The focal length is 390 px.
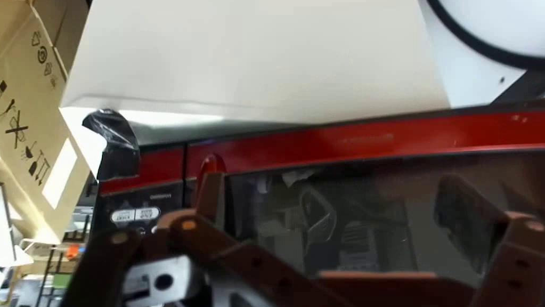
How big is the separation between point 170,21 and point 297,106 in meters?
0.200

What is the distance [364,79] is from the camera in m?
0.502

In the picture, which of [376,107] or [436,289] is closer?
[436,289]

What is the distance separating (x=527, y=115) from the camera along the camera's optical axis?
39.5 cm

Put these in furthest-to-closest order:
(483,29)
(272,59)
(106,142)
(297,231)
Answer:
(483,29), (272,59), (106,142), (297,231)

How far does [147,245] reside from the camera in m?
0.112

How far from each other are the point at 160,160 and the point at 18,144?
825mm

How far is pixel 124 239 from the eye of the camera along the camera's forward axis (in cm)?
10.6

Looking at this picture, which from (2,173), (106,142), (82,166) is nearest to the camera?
(106,142)

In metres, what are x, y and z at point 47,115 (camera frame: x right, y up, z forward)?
(-0.681, 0.115, 1.159)

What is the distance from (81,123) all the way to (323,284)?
1.327 feet

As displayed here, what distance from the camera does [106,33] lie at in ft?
1.525

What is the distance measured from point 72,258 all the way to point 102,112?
3.432 meters

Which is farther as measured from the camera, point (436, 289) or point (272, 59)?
point (272, 59)

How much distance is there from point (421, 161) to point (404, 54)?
214mm

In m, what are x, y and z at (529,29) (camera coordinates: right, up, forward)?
(0.465, 0.226, 0.717)

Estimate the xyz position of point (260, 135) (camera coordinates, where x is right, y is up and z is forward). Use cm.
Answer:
(-1.3, 2.0, 41.6)

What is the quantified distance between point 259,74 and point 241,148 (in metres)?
0.114

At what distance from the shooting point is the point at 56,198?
4.339ft

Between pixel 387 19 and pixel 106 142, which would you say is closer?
pixel 106 142

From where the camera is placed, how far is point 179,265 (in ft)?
0.369

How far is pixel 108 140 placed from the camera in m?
0.432

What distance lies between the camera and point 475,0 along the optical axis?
828mm
